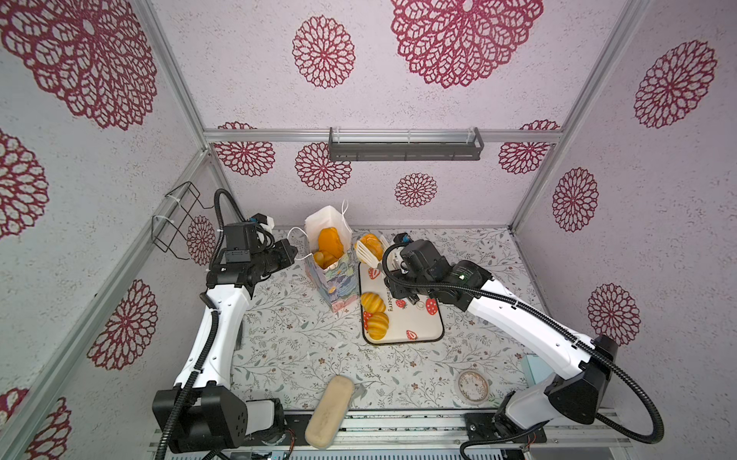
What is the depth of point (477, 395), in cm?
81.9
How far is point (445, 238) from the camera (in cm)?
120.8
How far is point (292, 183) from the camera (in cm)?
110.7
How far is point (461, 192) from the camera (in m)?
1.16
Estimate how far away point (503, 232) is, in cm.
122.8
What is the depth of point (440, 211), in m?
1.23
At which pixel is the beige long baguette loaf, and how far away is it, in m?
(336, 394), 0.792 m
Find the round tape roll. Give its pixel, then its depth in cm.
(472, 387), 83.2 cm
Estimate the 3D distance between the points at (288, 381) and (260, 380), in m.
0.08
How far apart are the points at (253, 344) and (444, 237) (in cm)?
83.3
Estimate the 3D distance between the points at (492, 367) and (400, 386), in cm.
29.0
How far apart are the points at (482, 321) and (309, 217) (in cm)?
66.7
